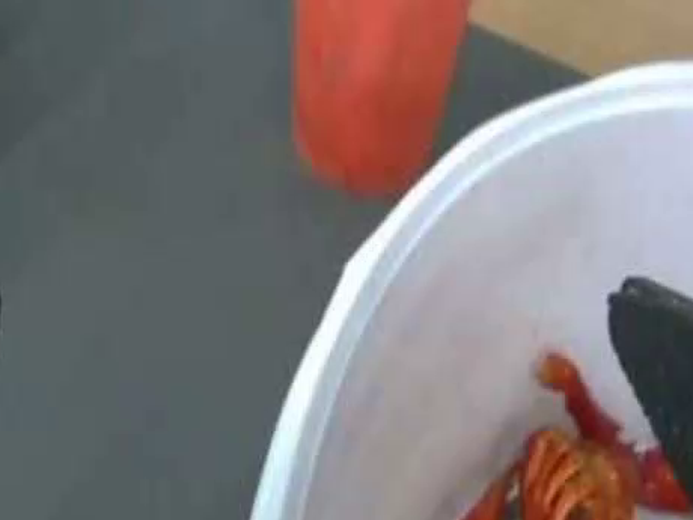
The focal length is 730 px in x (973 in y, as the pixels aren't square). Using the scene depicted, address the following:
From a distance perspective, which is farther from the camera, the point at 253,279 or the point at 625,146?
the point at 253,279

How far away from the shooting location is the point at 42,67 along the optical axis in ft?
1.022

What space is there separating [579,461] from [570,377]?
0.058 feet

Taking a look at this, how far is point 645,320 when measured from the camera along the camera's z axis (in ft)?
0.389

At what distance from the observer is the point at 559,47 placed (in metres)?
0.369

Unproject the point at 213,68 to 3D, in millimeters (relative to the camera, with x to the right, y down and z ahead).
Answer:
(-60, -64, 325)

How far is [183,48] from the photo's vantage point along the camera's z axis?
33.0cm

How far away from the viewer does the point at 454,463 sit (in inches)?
7.95

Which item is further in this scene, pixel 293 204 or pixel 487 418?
pixel 293 204

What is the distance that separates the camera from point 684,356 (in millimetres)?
109

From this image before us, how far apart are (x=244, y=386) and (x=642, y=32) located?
0.839 feet

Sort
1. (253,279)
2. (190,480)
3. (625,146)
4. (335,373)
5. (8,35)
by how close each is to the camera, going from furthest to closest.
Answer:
(8,35)
(253,279)
(190,480)
(625,146)
(335,373)

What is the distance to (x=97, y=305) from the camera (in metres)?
0.247

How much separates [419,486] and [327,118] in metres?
0.123

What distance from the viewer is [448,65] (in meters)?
0.275

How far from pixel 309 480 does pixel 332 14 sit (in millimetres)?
162

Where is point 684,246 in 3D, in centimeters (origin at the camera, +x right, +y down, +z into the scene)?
(8.6, -0.2, 20.4)

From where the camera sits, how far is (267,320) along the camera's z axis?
0.253 metres

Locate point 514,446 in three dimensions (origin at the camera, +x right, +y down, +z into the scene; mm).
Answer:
(47, 40, 217)

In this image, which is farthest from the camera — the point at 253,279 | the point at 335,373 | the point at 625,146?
the point at 253,279

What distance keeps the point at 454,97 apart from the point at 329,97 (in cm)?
8.1

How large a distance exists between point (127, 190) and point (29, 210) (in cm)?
3.8

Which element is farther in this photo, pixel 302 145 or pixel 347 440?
pixel 302 145
